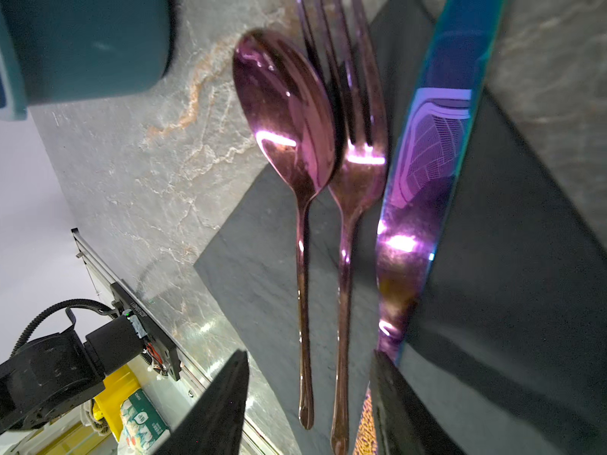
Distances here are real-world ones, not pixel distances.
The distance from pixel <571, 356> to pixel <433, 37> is 8.9 cm.
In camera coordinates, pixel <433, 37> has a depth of 6.2 cm.
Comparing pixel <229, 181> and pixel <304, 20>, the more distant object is pixel <229, 181>.
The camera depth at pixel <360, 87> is 7.8 cm.
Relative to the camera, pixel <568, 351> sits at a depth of 7.0 cm.
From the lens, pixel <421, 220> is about 7.9 cm away.
